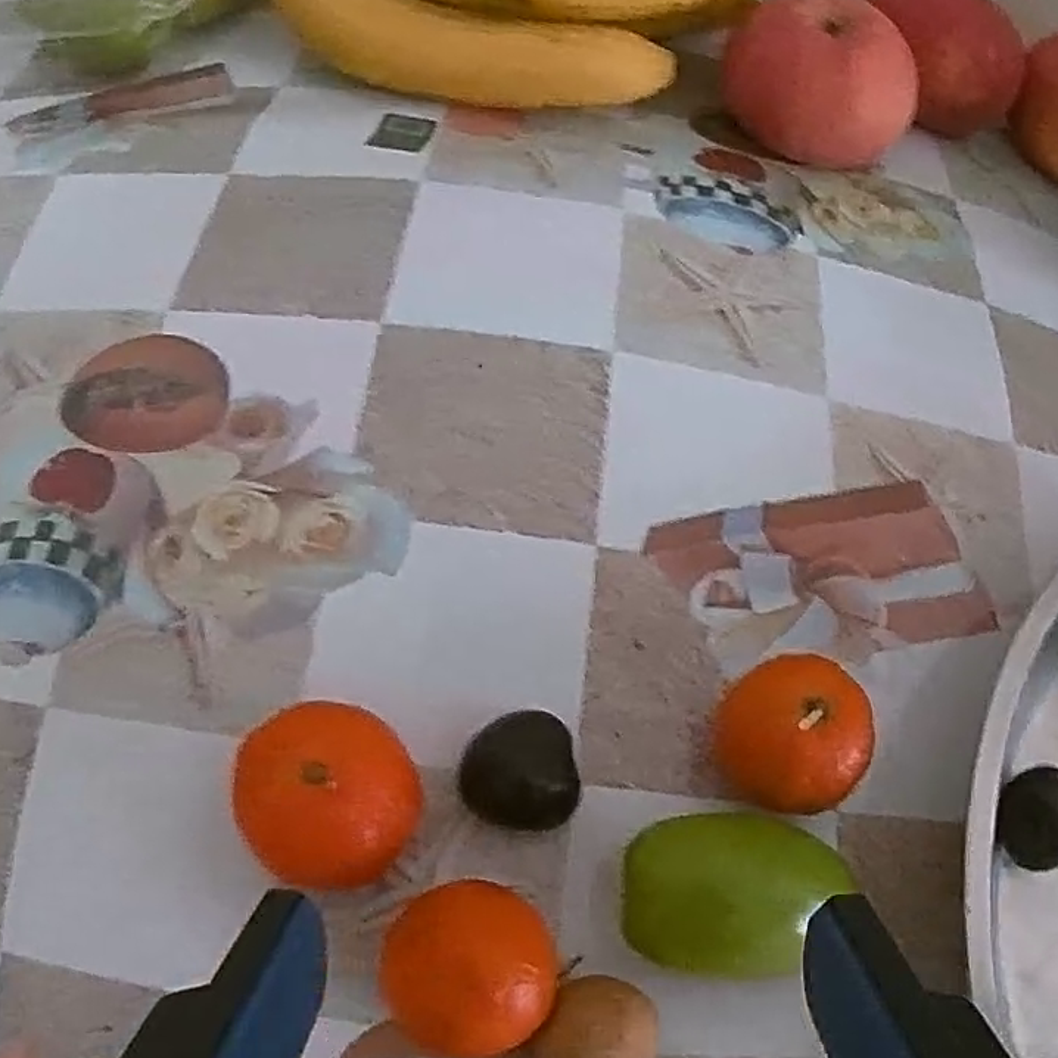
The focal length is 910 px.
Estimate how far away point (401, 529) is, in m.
0.230
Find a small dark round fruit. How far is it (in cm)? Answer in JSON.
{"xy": [1036, 821], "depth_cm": 20.5}
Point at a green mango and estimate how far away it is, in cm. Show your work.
Position in the image: (725, 893)
Opposite edges: (735, 977), (742, 812)
Size in the image = sqrt((742 - 735)^2 + (977 - 812)^2) = 165 px
Actual size: about 3.5 cm
Distance from the camera = focal length * actual size / size in the image = 910 * 3.5 / 165 = 19.3 cm
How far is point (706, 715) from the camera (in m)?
0.224
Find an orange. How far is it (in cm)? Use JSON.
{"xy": [470, 954], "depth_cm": 17.0}
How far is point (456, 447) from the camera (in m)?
0.238
